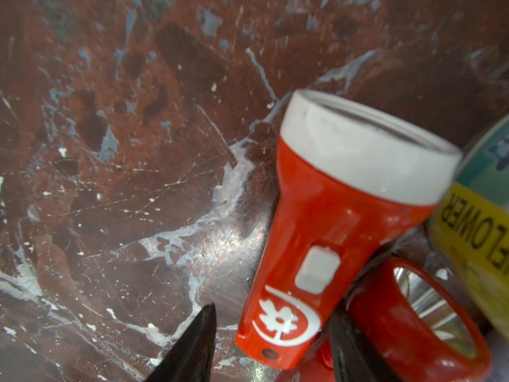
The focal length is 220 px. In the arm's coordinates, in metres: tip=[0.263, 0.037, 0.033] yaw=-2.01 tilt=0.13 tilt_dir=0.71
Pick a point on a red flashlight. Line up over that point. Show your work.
Red flashlight: at (320, 215)
Where the gripper would land: (272, 314)
Error right in the picture ≈ 0.013 m
Error up in the picture ≈ 0.056 m
Picture right, in the arm's axes = (cos(yaw), sin(yaw)) = (cos(-2.01), sin(-2.01)) = (-0.425, -0.905)
Picture up, in the arm's axes = (-sin(yaw), cos(yaw)) = (0.905, -0.425)
Move = error right × picture right + error up × picture up = 0.013 × (-0.425, -0.905) + 0.056 × (0.905, -0.425) = (0.045, -0.036) m
New position = tip + move = (0.263, 0.037) + (0.045, -0.036) = (0.308, 0.001) m
Length of the move = √(0.045² + (-0.036)²) = 0.058 m
Lined up before moving (within 0.02 m)? 0.058 ≥ 0.02, so no
